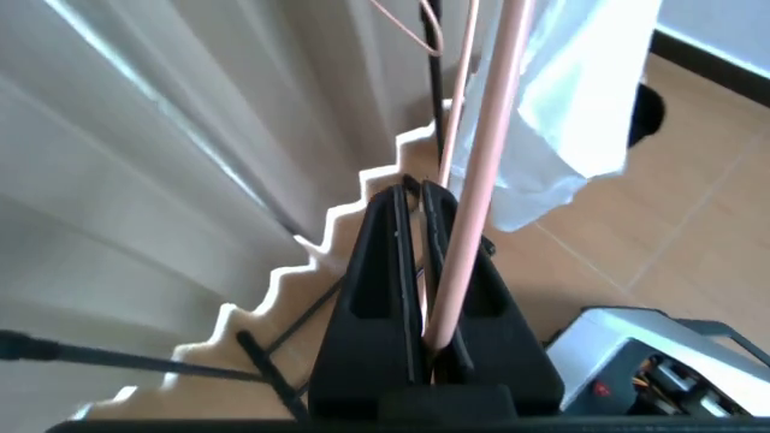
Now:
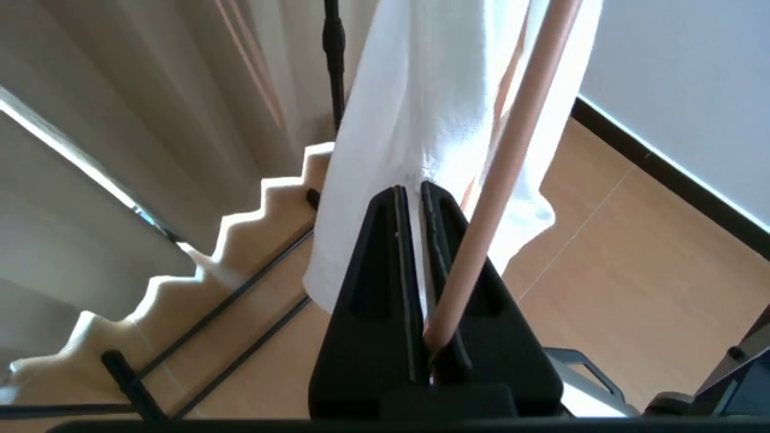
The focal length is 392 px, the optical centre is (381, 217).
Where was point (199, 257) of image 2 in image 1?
[311, 248]
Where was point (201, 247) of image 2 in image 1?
[312, 238]
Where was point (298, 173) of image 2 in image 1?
[394, 162]
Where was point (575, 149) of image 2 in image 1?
[696, 100]
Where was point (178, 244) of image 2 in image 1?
[293, 237]
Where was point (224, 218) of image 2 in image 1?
[329, 210]
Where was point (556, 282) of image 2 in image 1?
[683, 251]
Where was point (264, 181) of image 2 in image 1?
[361, 172]
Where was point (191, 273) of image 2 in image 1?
[306, 262]
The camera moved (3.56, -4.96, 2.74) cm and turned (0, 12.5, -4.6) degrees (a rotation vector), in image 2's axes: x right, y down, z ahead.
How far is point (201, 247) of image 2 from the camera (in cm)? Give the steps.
In image 1: (312, 238)
Lens distortion: small
Corrected for the turn = (312, 238) rotated by (0, -12.5, 4.6) degrees = (217, 230)
Shift in y = 230 - 247 = -17 px
Pixels from centre = 230 - 217 = 13 px
Depth = (focal length · move down - pixels from centre · move ahead) / shift = (392 · (-4.96) - 13 · 2.74) / (-17) = (-1944.32 - 35.62) / (-17) = -1979.94 / (-17) = 116.5 cm
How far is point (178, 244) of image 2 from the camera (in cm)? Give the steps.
In image 1: (293, 237)
Lens distortion: small
Corrected for the turn = (293, 237) rotated by (0, -12.5, 4.6) degrees = (196, 227)
Shift in x = 196 - 178 = 18 px
Pixels from centre = 196 - 381 = -185 px
Depth = (focal length · move right - pixels from centre · move ahead) / shift = (392 · 3.56 - (-185) · 2.74) / 18 = (1395.52 - (-506.9)) / 18 = 1902.42 / 18 = 105.7 cm
